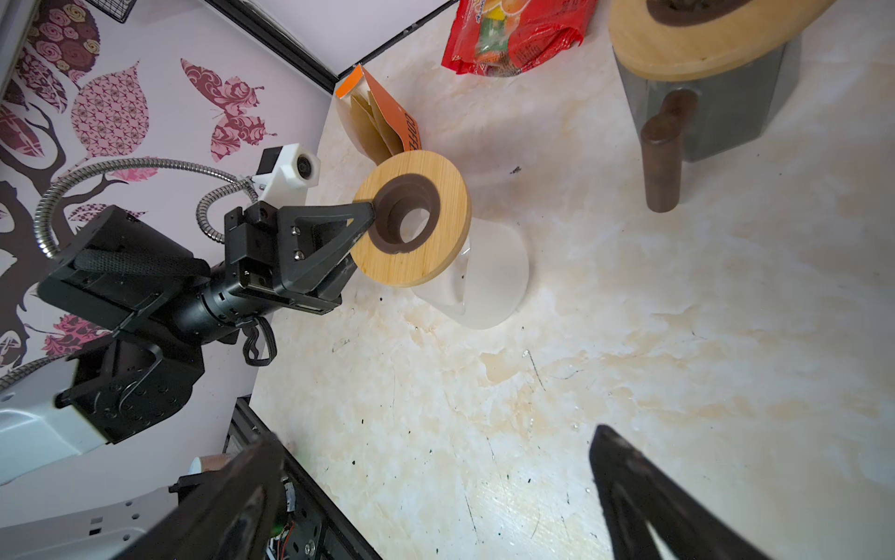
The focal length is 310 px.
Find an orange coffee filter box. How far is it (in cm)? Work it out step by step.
Position in the image: (380, 127)
Edges: (352, 142), (395, 100)
Size in pixels = √((395 − 352)² + (142 − 100)²) = 60 px
True size ≈ 8.1 cm
Depth = focal length × true size / size in pixels = 310 × 8.1 / 60 = 41.9 cm
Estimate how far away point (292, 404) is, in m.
0.531
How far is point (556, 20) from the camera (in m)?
0.302
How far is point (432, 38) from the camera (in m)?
0.514
